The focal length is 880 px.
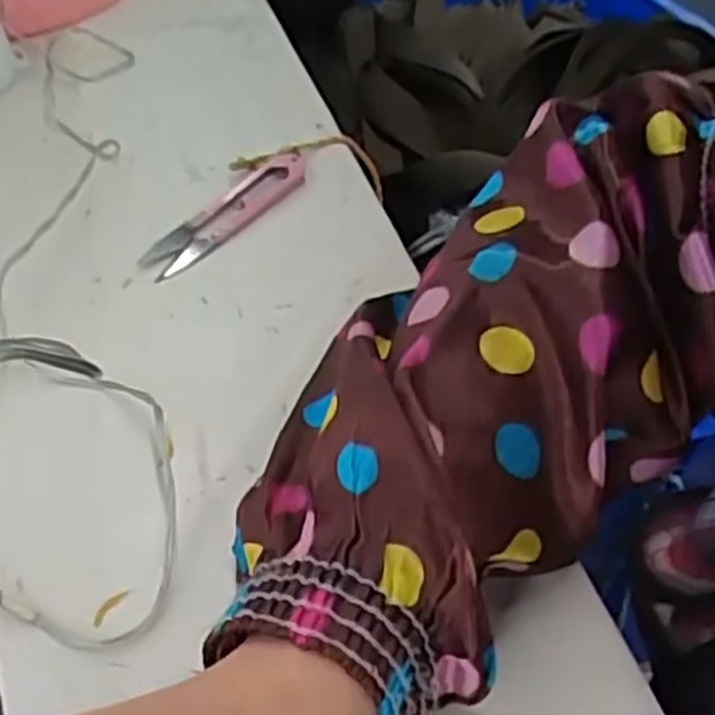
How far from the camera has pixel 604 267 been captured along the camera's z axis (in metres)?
0.28

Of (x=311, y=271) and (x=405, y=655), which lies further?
(x=311, y=271)

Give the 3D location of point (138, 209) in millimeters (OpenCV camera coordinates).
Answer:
(-111, -74, 443)

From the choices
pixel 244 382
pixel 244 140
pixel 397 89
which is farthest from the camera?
pixel 397 89

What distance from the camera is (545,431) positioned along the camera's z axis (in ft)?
0.88

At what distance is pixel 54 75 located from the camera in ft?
1.72

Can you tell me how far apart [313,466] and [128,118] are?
0.32 metres

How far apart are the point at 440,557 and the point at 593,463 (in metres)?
0.07

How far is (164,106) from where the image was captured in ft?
1.66

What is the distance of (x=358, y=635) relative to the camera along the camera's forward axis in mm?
208

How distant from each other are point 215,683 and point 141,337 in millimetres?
204

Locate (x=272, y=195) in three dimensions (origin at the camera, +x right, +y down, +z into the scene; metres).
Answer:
(-0.043, -0.080, 0.441)

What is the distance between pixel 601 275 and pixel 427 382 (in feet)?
0.21

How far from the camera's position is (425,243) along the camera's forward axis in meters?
0.79

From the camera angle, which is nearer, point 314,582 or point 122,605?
point 314,582

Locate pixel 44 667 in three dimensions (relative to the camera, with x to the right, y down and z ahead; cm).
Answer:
(-9.9, 9.8, 26.8)

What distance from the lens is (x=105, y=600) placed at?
0.28 metres

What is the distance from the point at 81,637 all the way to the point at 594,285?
19.6cm

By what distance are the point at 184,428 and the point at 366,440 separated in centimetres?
11.1

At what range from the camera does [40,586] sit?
28.7 cm

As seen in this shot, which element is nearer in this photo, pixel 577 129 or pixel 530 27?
pixel 577 129

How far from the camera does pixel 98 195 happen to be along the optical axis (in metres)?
0.44

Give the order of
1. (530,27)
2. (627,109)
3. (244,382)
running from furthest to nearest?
1. (530,27)
2. (244,382)
3. (627,109)
